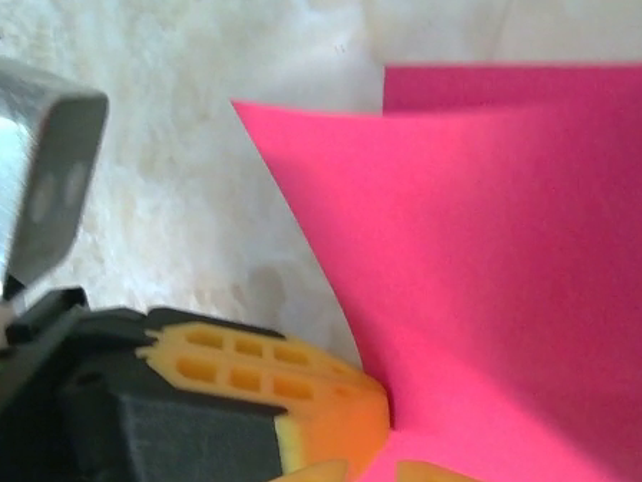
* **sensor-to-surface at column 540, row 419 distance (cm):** 11.2
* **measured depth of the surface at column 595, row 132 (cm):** 9.7
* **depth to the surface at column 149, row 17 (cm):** 25.5
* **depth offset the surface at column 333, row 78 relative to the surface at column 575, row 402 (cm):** 5.1
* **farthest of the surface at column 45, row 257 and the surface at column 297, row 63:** surface at column 297, row 63
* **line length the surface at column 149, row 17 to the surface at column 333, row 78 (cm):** 13.4
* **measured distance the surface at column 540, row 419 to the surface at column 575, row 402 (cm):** 1.0
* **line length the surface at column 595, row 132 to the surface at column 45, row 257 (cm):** 10.9
